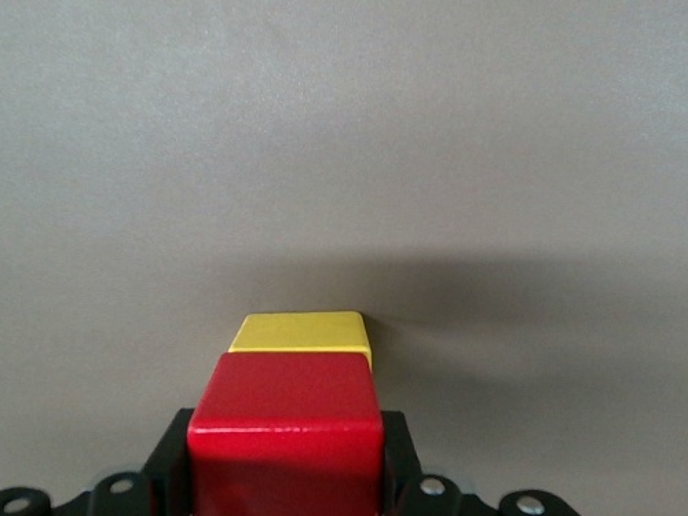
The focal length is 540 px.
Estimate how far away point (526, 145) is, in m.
0.222
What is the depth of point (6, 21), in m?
0.215
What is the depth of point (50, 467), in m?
0.241
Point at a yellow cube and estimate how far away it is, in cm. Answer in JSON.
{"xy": [306, 330], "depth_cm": 20.2}
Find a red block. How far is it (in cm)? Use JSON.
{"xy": [286, 430], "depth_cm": 13.0}
